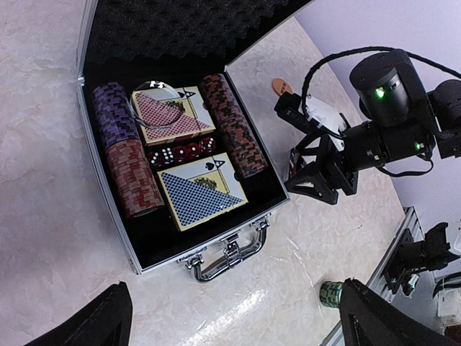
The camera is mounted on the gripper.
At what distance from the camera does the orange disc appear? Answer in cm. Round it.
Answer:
Maybe 45 cm.
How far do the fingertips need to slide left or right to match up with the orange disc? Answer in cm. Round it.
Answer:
9 cm right, roughly.
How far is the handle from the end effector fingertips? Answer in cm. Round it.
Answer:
18 cm away.
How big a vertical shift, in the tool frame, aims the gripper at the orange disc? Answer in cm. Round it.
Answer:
Shift 4 cm up to line up.
